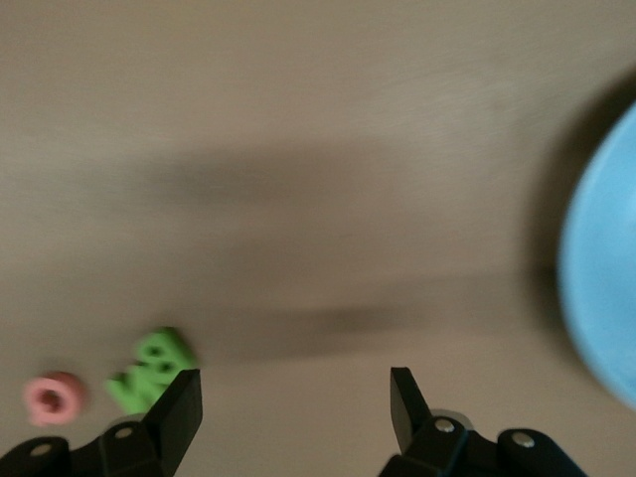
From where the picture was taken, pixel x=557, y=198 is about 7.6 inches away.
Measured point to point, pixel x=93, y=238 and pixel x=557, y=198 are 10.0 inches apart.
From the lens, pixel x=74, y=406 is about 9.5 inches away.
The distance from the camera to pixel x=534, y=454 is 3.7 inches.
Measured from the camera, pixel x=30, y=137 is 8.3 inches away.
